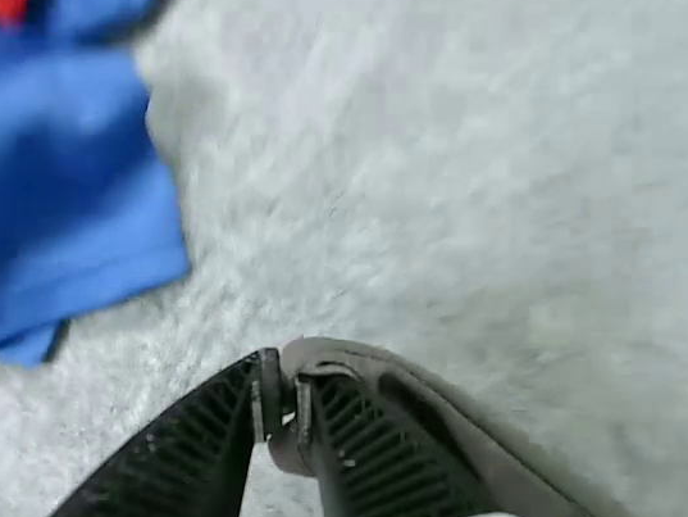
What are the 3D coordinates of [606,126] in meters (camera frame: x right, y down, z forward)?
(0.113, -0.057, 0.262)

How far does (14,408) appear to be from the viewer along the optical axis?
0.23 meters

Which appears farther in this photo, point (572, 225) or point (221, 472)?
point (572, 225)

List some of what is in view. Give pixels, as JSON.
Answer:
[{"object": "dark olive shirt", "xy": [478, 426]}]

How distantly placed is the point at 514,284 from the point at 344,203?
8.0cm

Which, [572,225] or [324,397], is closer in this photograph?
[324,397]

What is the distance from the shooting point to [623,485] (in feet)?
0.83

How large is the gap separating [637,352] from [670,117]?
0.337 feet

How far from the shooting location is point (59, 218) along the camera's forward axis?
21.9cm

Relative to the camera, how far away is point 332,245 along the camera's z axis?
0.25 m

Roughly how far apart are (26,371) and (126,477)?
17.0 centimetres

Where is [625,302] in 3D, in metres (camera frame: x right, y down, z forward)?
(0.120, 0.019, 0.258)

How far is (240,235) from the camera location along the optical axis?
243 millimetres

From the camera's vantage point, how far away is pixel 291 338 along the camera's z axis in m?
0.24

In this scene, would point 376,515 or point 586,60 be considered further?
point 586,60

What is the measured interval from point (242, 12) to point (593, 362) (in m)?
0.21

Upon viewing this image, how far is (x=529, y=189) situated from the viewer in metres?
0.26

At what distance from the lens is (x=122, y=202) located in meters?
0.23
